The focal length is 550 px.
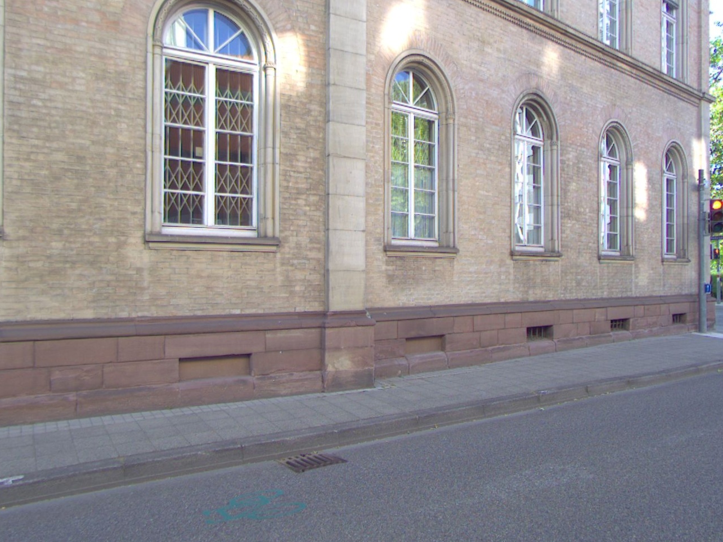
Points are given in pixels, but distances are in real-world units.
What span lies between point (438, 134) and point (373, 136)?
1508 millimetres

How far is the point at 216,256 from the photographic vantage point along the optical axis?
6241 millimetres

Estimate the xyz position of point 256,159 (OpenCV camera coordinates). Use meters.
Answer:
(-1.26, -1.29, 6.56)

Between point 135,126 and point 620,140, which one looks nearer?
point 135,126

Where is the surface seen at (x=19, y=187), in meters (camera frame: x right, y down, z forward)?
(-3.32, -0.78, 5.20)

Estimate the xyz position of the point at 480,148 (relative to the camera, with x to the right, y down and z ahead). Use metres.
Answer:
(1.96, -1.96, 9.30)

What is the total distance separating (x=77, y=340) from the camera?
5388 millimetres

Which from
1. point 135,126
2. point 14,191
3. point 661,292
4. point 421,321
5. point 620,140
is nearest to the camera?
point 14,191

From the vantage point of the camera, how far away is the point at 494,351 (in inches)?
369

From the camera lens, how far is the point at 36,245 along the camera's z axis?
5.28 meters

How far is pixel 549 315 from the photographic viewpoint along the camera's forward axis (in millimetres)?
10497

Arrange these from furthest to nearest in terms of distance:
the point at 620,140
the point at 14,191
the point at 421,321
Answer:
the point at 620,140
the point at 421,321
the point at 14,191

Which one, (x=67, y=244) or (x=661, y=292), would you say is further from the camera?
(x=661, y=292)

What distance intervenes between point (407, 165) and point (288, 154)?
96.3 inches

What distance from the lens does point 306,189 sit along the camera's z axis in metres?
6.86

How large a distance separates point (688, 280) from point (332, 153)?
12.1m

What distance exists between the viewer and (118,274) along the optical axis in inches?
224

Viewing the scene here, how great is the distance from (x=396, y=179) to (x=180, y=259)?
3.80 meters

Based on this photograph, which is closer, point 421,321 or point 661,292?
point 421,321

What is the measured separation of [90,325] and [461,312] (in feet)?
18.0

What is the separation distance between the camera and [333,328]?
22.5ft

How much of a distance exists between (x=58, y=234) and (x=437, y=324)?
5295 millimetres

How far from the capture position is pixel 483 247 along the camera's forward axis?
9446 mm
